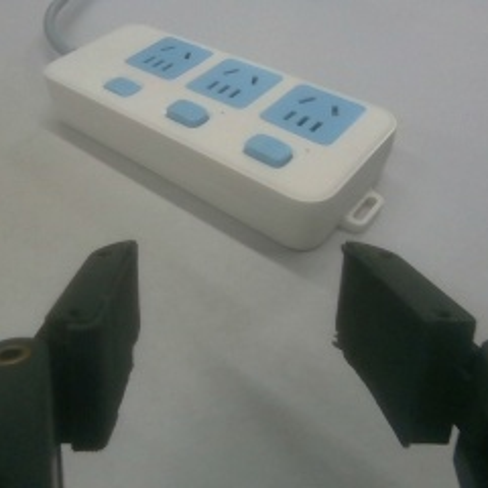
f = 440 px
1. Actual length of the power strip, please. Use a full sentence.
Taking its longest dimension, the power strip measures about 16.8 cm.
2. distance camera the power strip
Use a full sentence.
In camera coordinates, the power strip has a depth of 18.5 cm.
